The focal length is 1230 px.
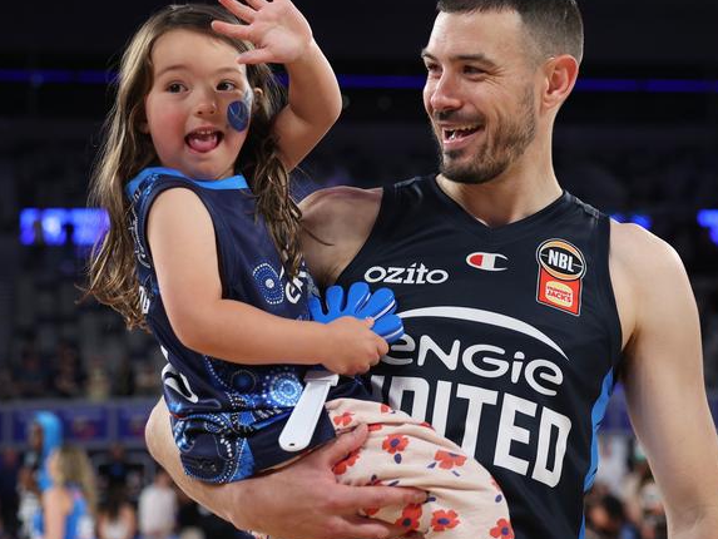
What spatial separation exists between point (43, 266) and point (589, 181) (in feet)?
26.4

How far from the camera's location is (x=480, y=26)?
89.7 inches

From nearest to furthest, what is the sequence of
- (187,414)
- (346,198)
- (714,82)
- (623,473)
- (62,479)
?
1. (187,414)
2. (346,198)
3. (62,479)
4. (623,473)
5. (714,82)

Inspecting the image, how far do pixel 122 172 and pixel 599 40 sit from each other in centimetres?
1558

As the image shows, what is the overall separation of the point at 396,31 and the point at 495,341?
15.0 metres

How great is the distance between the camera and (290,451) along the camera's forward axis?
193 cm

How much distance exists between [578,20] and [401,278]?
26.9 inches

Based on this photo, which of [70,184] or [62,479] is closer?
[62,479]

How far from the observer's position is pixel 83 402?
11793mm

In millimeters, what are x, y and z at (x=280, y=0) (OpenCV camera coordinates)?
(-132, -449, 2055)

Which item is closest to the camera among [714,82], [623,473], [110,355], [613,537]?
[613,537]

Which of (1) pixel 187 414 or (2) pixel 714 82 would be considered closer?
(1) pixel 187 414

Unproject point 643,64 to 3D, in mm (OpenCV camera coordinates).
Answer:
(4128, -2974, 17946)

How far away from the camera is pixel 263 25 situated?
6.59 ft

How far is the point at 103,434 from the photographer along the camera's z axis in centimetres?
1170

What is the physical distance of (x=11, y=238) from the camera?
1682cm

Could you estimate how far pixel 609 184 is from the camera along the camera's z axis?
18.6m

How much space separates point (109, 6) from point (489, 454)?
48.5 feet

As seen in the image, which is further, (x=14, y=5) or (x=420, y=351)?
(x=14, y=5)

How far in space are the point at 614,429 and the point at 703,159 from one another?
8.35 meters

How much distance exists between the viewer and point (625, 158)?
19004 millimetres

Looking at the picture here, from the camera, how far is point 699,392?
2266 millimetres

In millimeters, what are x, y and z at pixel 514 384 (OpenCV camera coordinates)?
(269, 199, 2143)
